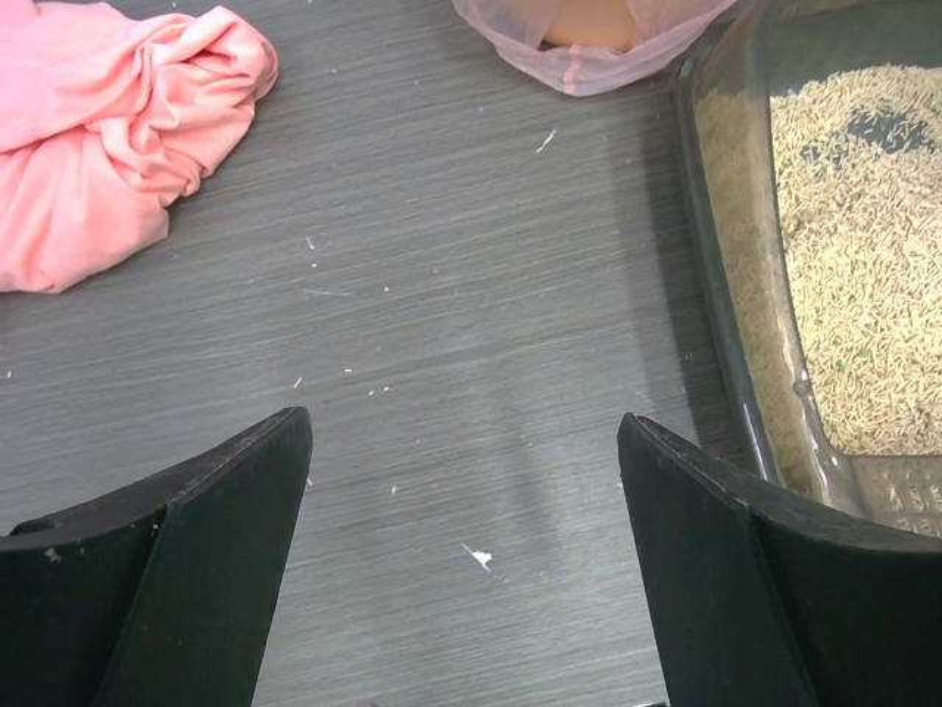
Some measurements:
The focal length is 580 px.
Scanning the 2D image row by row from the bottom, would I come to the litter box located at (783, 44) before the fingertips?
nope
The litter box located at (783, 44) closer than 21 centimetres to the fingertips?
nope
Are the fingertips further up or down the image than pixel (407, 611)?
up
